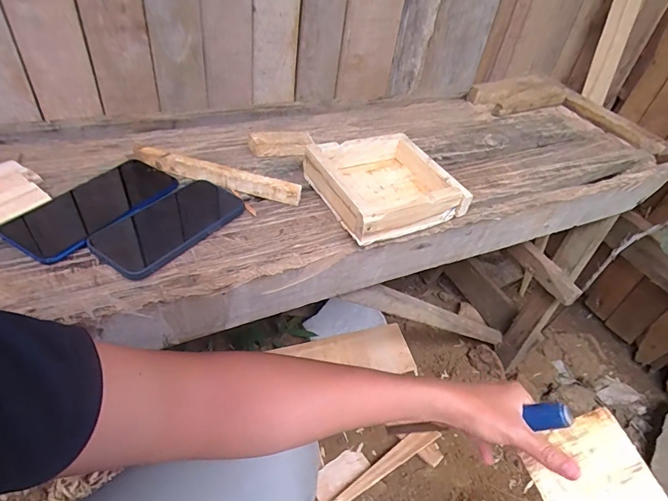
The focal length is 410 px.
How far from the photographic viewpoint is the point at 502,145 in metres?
0.67

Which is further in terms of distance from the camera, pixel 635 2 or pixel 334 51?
pixel 635 2

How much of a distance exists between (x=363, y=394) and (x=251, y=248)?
0.603 feet

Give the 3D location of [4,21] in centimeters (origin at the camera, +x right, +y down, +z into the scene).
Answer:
(-44.4, -30.9, 54.9)

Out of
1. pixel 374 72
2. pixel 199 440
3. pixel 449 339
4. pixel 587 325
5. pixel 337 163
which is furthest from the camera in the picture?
pixel 587 325

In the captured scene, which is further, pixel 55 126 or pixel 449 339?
pixel 449 339

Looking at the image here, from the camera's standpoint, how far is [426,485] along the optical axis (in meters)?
0.80

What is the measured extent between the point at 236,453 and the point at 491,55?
0.88 m

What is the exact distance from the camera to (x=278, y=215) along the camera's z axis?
46.4 cm

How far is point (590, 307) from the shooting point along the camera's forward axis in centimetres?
123.9

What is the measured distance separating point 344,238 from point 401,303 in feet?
0.75

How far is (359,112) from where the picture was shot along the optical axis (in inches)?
26.81

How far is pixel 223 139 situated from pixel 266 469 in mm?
425

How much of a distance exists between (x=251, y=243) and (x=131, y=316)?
0.13 metres

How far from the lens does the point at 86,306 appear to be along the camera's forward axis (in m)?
0.35

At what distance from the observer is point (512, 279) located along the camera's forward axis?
4.171ft

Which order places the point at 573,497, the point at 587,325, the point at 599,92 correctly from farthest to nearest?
1. the point at 587,325
2. the point at 599,92
3. the point at 573,497

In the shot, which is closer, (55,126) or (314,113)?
(55,126)

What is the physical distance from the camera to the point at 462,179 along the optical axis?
0.57m

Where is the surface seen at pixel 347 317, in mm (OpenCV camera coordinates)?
(35, 175, 1064)

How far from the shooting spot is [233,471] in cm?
36.6

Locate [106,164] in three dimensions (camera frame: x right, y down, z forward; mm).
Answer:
(-276, -104, 494)

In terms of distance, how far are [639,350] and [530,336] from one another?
0.42m
